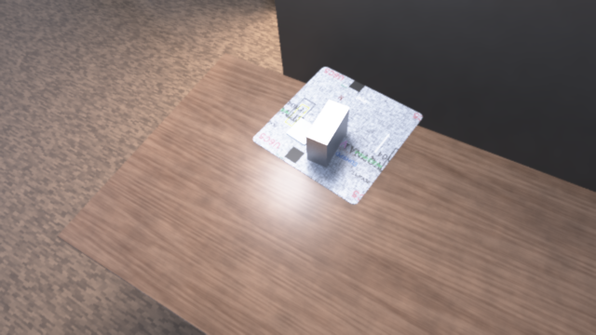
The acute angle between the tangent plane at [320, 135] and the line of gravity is 90°.
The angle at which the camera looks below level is 58°.
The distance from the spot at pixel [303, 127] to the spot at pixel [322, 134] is 6 in.
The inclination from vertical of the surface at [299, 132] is 90°.
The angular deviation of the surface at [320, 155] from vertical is 0°.
